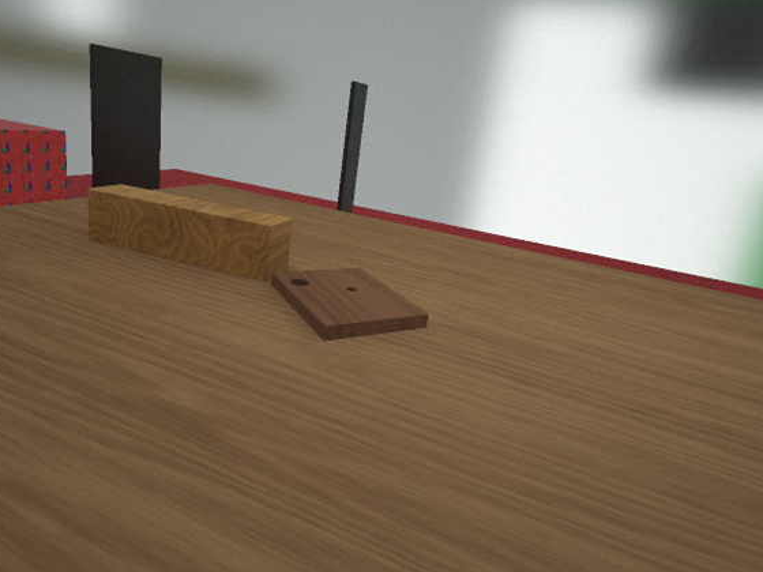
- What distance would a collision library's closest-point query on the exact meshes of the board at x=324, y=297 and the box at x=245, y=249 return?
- 0.7 centimeters
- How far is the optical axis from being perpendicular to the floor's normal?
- 19°
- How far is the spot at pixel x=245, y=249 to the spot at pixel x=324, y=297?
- 10.2 centimeters
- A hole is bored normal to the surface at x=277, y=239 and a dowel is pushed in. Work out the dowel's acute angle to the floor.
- 0°
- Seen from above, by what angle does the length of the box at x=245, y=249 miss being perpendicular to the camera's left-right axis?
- 77°
